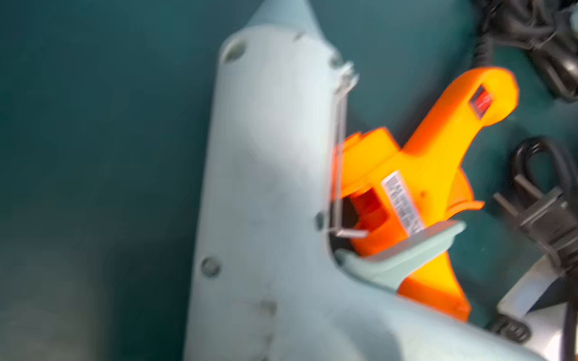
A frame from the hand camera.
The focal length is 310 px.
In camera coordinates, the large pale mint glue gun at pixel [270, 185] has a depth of 8.6 cm.
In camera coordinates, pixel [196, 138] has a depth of 11.2 cm.
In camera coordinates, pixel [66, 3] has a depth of 10.1 cm.
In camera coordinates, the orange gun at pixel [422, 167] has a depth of 12.3 cm.
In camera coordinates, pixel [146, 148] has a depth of 10.6 cm.
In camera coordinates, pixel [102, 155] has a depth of 10.2 cm.
